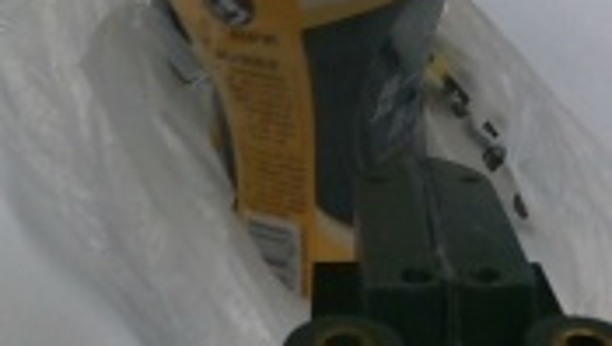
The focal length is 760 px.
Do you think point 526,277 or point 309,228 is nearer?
point 526,277

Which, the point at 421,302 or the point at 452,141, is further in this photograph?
the point at 452,141

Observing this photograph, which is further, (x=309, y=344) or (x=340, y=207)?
(x=340, y=207)

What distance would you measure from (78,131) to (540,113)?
0.157m

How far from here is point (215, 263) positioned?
224 mm

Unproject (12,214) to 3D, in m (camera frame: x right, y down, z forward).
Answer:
(-0.091, 0.013, 0.242)

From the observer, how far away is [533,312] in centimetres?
8.0

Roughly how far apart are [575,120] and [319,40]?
0.150 m

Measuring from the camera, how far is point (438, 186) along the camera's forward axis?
0.360 ft

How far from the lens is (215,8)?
0.449 feet

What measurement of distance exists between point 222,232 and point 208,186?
18mm

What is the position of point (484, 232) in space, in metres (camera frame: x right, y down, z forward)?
(0.022, 0.007, 0.090)

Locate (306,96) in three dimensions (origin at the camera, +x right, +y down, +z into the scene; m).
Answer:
(0.000, -0.015, 0.150)

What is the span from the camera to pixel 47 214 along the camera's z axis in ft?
0.790

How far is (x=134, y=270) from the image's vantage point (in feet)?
0.743

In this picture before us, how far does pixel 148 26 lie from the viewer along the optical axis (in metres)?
0.286

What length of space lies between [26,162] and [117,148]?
0.099ft

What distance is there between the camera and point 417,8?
0.141 m

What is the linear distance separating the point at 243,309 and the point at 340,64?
0.096 m

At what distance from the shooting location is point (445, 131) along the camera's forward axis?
255 mm

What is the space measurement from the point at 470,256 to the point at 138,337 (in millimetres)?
149

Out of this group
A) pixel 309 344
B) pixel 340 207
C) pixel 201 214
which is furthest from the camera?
pixel 201 214

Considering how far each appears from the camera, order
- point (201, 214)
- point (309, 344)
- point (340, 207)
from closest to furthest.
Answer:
point (309, 344)
point (340, 207)
point (201, 214)
